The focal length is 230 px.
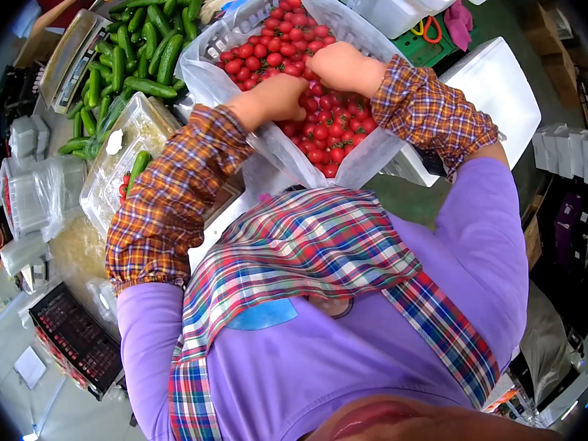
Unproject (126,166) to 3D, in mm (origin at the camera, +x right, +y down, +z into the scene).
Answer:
(-353, -116, 369)

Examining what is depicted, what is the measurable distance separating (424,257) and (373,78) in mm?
225

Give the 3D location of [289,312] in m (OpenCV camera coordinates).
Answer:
(-0.004, 0.072, 0.167)

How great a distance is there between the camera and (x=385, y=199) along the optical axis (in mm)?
1251

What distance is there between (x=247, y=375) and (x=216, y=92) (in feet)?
1.169

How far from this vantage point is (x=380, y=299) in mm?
167

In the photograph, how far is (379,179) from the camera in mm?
1199

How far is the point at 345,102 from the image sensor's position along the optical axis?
36.0cm

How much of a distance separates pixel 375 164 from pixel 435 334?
0.243m

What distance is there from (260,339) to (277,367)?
2.5cm

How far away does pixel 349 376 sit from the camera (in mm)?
128

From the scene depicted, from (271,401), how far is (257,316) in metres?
0.069

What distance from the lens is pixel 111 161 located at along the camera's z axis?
35.7 cm

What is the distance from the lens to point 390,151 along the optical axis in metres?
0.302

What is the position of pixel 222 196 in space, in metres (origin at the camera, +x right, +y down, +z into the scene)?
(-0.150, -0.052, 0.459)

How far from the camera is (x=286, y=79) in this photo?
0.914ft

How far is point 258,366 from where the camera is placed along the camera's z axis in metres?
0.139
